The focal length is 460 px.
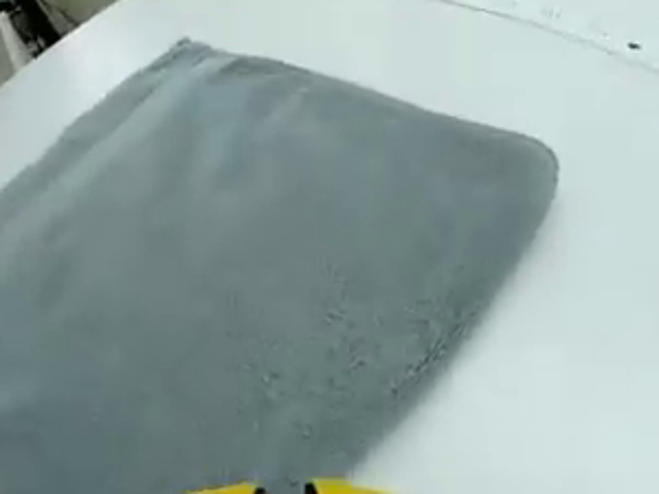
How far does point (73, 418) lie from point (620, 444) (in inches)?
9.57

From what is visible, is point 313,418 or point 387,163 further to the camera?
point 387,163

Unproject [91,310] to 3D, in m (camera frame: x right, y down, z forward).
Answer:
(-0.131, 0.034, 0.230)

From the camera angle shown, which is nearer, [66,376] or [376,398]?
[376,398]

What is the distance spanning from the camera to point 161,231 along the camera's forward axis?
0.838 feet

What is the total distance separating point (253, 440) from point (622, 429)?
147 mm

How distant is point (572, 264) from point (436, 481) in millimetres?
111

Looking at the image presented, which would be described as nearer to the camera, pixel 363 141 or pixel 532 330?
pixel 532 330

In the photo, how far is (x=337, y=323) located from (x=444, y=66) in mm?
200

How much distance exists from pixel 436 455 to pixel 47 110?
487 millimetres

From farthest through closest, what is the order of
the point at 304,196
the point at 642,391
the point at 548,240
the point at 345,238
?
the point at 304,196 > the point at 345,238 > the point at 548,240 > the point at 642,391

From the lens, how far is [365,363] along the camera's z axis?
0.18m

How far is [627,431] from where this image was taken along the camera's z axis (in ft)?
0.46

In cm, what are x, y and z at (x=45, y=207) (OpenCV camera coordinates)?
(-21.4, -3.4, 30.4)

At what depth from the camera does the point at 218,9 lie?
456 millimetres

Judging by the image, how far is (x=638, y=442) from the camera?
13.7cm

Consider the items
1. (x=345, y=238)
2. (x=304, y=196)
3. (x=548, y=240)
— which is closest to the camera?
(x=548, y=240)

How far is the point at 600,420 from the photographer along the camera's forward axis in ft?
0.48

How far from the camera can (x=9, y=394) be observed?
20.7 cm

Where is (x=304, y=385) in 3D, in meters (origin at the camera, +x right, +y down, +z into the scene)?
(-0.009, 0.056, 0.182)

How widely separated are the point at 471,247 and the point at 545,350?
0.193ft

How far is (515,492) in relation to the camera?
0.14 meters

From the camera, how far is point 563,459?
14.2 cm
